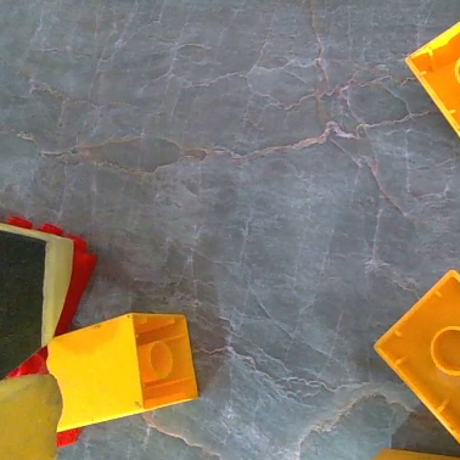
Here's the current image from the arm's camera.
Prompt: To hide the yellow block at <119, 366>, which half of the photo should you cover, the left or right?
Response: left

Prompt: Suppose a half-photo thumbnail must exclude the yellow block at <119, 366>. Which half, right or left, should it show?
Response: right

